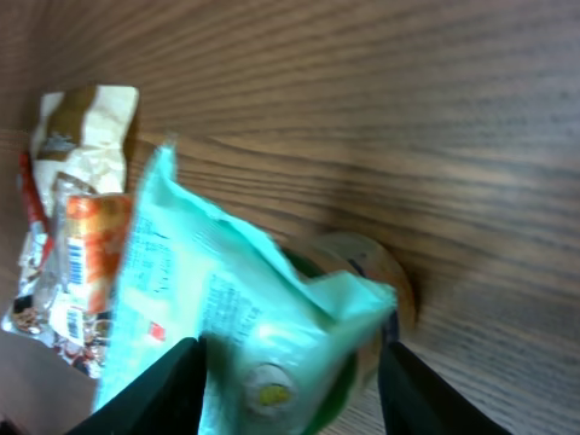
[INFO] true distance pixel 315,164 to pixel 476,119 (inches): 3.0
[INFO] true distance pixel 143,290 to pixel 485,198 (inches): 5.1
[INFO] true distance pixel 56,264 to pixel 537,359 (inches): 12.9
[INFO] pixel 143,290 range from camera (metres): 0.110
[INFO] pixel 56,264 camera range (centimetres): 31.4
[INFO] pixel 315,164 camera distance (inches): 7.8
